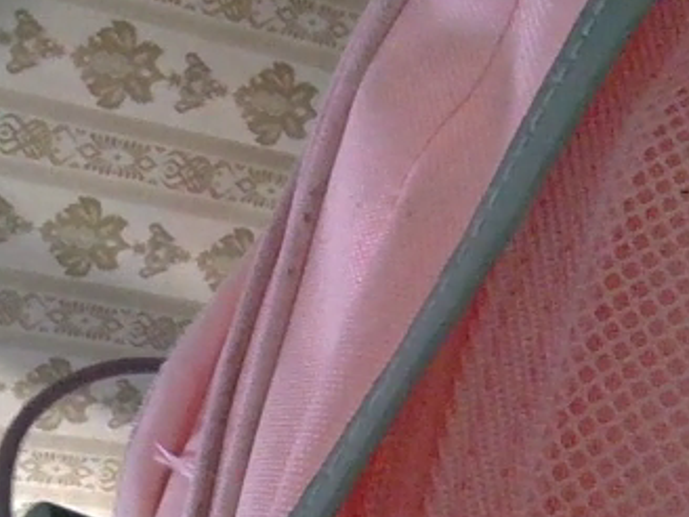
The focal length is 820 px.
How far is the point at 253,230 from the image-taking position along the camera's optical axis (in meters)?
0.716

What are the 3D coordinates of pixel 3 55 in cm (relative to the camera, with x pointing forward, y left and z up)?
(61.8, 26.3, 15.8)

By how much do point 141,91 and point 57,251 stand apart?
0.484 ft

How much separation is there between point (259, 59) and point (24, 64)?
18.9 cm

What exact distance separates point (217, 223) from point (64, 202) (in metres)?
0.130

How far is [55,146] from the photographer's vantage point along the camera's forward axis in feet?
2.113

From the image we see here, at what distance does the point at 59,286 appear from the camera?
2.189 ft

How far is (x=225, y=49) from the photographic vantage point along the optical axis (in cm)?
67.7

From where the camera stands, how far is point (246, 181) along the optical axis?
27.78 inches

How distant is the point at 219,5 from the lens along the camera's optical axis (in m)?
0.668

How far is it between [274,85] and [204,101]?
0.060 m

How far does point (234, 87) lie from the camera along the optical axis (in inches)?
26.98

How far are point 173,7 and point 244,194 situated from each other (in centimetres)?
16.1

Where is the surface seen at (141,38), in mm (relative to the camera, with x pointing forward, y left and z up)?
(652, 161, 174)

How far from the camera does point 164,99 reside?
668 millimetres

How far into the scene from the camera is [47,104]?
63.6 centimetres

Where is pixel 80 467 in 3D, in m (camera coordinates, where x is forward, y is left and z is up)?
(0.705, 0.237, -0.188)
